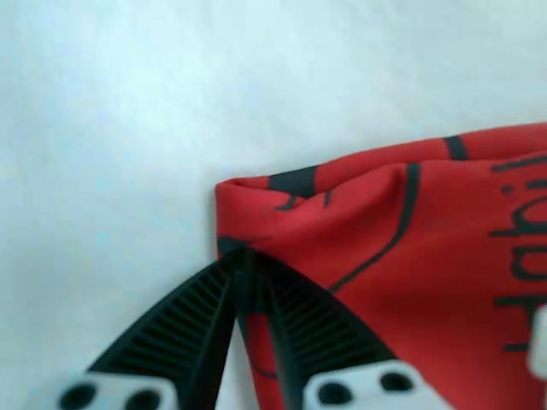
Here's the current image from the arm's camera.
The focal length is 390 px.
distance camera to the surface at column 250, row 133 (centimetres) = 11.5
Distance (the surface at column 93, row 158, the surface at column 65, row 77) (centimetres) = 2.4
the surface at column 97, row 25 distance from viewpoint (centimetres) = 10.9
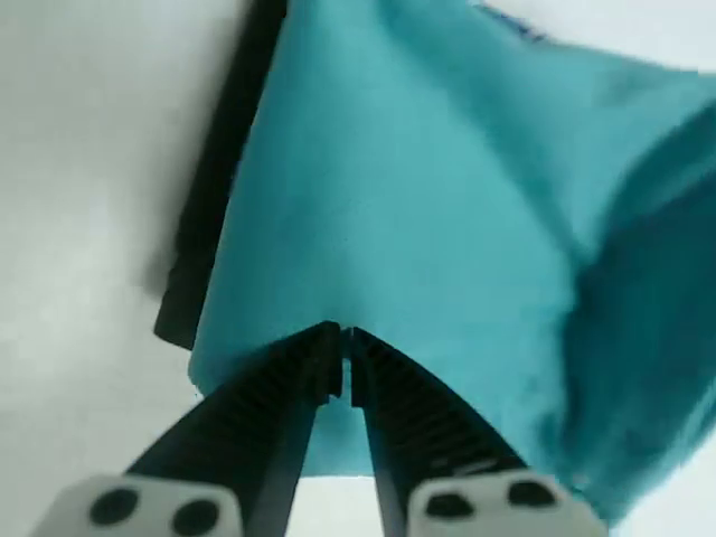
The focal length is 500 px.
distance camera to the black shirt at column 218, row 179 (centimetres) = 18.5
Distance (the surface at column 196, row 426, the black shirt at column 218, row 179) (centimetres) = 11.2
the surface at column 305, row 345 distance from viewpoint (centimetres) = 12.7
